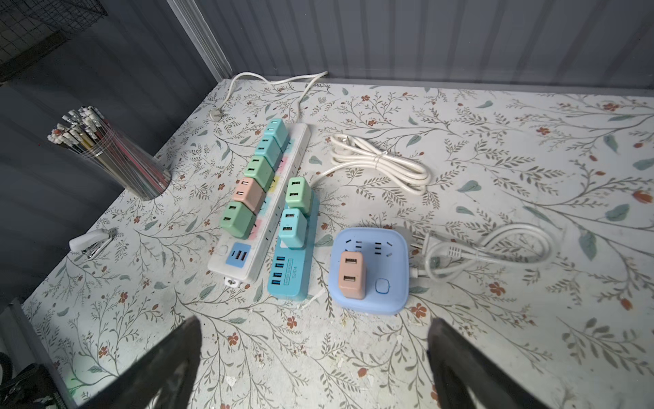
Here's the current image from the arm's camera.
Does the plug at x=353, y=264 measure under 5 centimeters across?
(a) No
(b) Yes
b
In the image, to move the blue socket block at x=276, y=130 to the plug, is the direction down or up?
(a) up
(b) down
b
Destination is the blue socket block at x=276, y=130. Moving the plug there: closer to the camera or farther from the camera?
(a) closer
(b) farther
b
